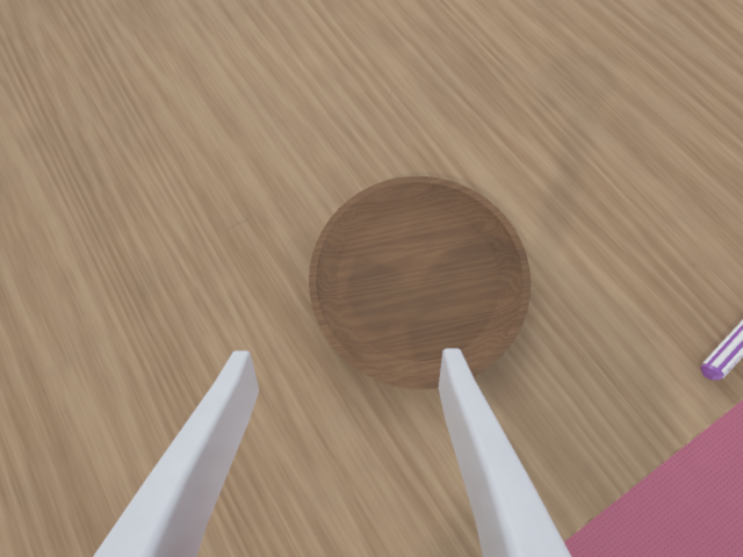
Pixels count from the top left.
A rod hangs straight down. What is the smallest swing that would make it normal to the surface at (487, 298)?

About 0°.

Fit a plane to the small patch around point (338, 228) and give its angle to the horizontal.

About 43°.

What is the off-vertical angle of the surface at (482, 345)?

About 55°.

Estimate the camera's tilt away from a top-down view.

About 15°.

